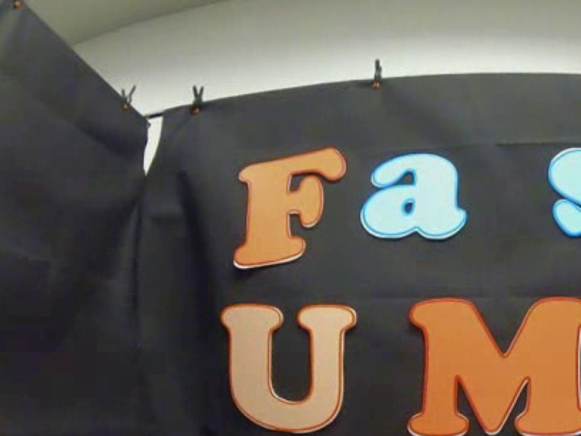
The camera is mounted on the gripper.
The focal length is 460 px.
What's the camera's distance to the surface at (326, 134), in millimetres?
about 1189 mm
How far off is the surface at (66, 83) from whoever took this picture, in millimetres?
about 1076 mm
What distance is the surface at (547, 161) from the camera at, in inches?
about 35.8 in
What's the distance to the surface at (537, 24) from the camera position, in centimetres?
about 197.2 cm
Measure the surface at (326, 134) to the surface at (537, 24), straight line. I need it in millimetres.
about 1678 mm
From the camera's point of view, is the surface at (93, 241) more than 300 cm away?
no
